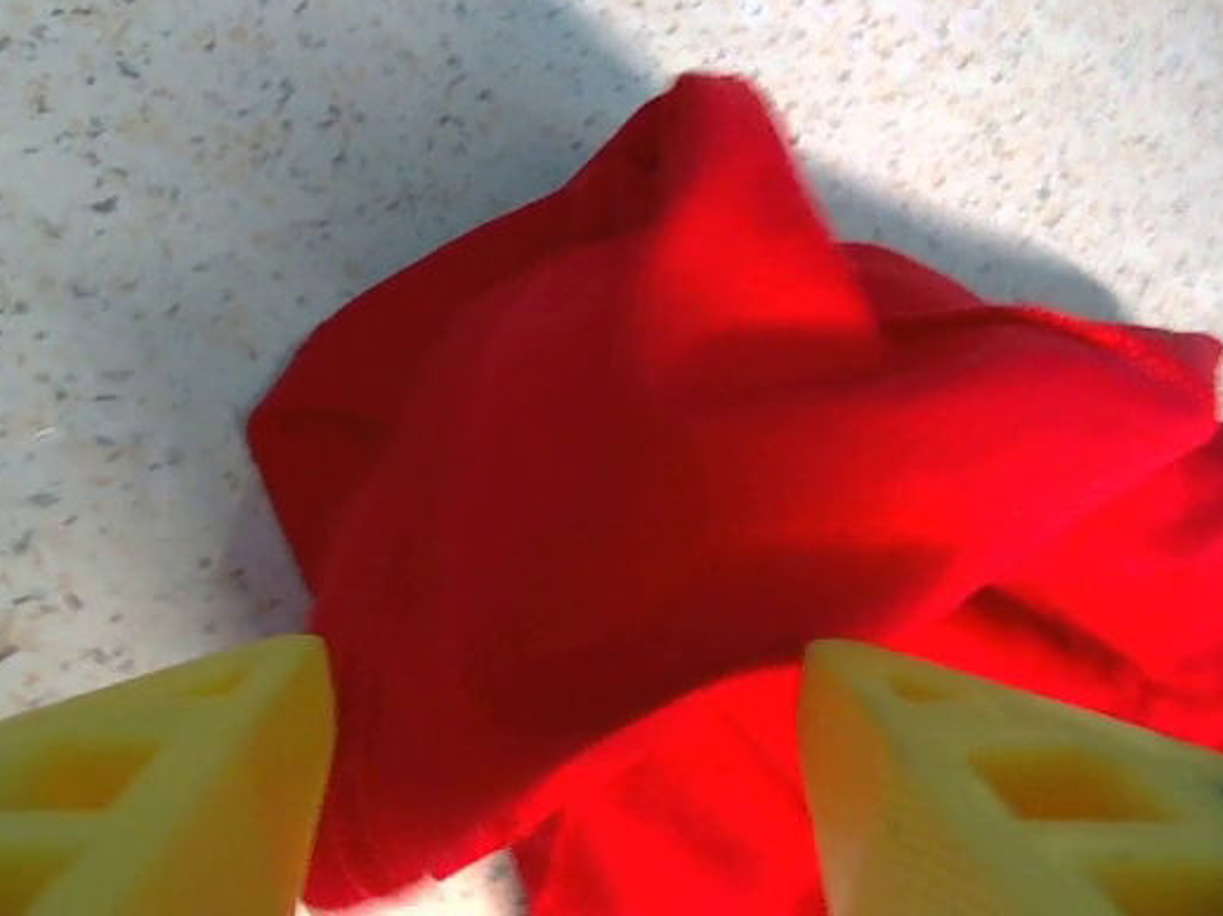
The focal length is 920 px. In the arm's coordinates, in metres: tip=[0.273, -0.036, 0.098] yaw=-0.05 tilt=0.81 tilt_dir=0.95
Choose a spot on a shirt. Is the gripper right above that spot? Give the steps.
Shirt: at (740, 492)
Spot straight below the gripper: (329, 609)
Gap right in the picture ≈ 0.027 m
Gap up in the picture ≈ 0.020 m
Picture right, in the arm's axes = (cos(yaw), sin(yaw)) = (cos(-0.05), sin(-0.05)) = (0.999, -0.050)
Picture up, in the arm's axes = (-sin(yaw), cos(yaw)) = (0.050, 0.999)
Move = gap right × picture right + gap up × picture up = 0.027 × (0.999, -0.050) + 0.020 × (0.050, 0.999) = (0.028, 0.019) m
Goal = tip + move = (0.273, -0.036) + (0.028, 0.019) = (0.301, -0.017) m
Distance to move = √(0.028² + 0.019²) = 0.034 m
Lined up (within 0.02 m)? 0.034 ≥ 0.02, so no
